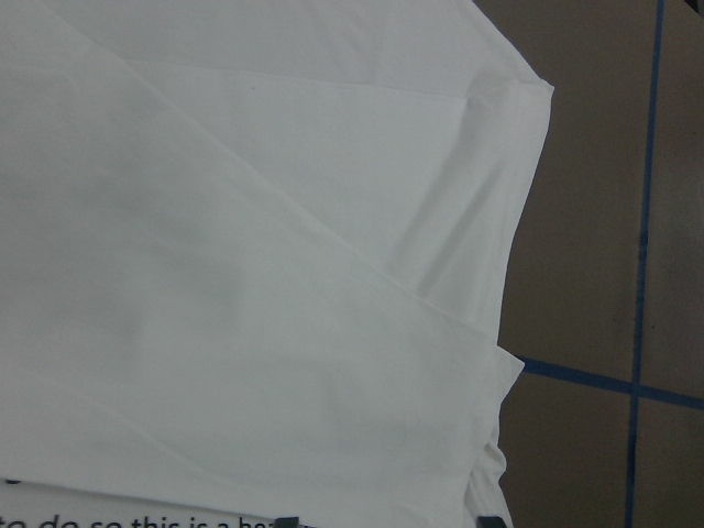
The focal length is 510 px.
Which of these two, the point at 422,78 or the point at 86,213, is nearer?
the point at 86,213

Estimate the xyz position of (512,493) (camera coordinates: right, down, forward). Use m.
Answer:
(0.106, 0.150, 0.339)

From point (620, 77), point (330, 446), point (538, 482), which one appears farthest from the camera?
point (620, 77)

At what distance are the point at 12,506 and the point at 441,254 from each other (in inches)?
9.68

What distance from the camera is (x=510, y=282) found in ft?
1.16

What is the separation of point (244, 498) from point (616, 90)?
43.2 cm

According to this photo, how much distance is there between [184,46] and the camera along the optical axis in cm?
25.2

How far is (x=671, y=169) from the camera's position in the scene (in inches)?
18.78

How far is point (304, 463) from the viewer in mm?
263

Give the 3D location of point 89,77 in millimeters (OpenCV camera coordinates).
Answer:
(-118, -85, 228)

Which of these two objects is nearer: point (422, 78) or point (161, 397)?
point (161, 397)

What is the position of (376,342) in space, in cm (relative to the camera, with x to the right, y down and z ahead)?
(1.4, 4.3, 28.8)

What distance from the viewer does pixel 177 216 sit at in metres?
0.24

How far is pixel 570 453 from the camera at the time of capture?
14.60 inches

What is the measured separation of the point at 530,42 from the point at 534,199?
12.2 cm

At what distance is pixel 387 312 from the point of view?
294 millimetres

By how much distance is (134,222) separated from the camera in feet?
0.76

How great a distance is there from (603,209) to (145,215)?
351 mm

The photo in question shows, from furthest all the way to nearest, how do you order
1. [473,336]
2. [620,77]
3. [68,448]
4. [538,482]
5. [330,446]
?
[620,77] → [538,482] → [473,336] → [330,446] → [68,448]

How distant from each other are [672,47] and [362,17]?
0.37m

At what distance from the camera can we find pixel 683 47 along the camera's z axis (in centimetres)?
51.1

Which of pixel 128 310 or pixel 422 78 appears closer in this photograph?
pixel 128 310
